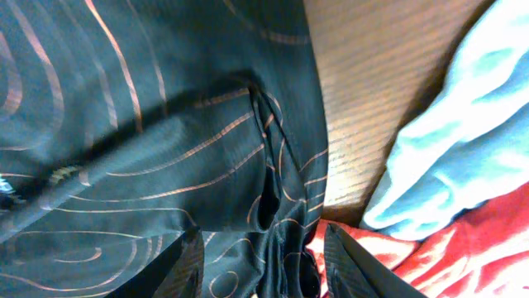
- Would a person carrying the dark garment @ (164, 133) over to the red garment @ (469, 263) have to move it toward the right or the left side of the photo?
- right
- From the red garment @ (469, 263), in which camera directions and by how much does the light blue garment @ (458, 162) lie? Left/right, up/down, forward/back please. Give it in centimeters.
- left by 1.6 cm / up by 5.5 cm / back by 1.4 cm
- In this photo, would you say the red garment @ (469, 263) is down or up from the dark garment @ (164, 133)?
- down
